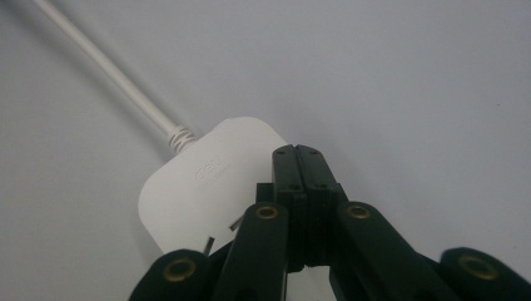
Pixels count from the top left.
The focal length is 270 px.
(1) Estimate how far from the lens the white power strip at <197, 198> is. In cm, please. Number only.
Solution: 11.1
